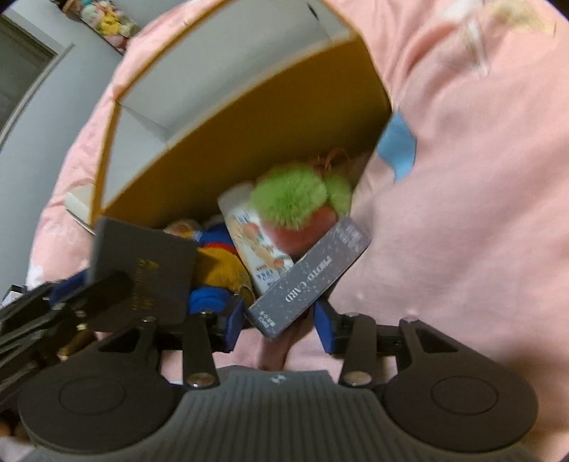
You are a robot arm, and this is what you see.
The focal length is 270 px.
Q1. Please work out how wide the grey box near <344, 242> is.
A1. 2.0cm

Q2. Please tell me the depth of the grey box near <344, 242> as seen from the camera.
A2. 14.3cm

